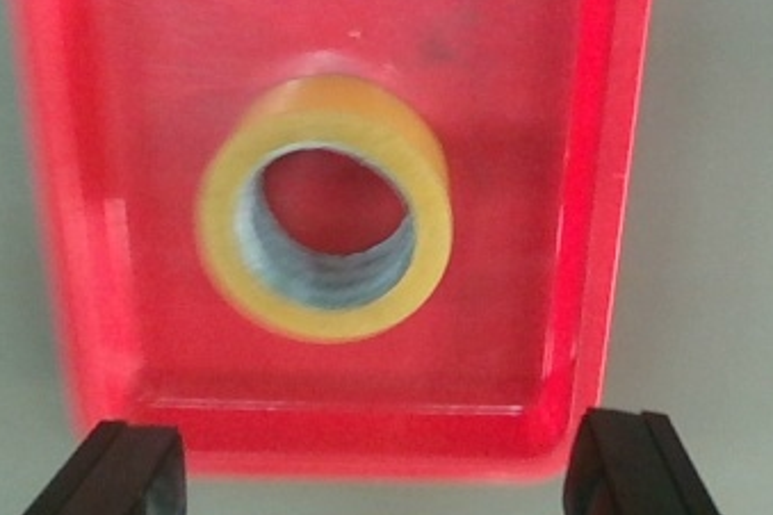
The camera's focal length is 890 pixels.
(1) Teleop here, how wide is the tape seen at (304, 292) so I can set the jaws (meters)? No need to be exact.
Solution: The real width of the tape seen at (304, 292) is roughly 0.11 m.
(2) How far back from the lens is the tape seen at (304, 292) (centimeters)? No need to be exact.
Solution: The z-distance from the camera to the tape seen at (304, 292) is 41 cm.
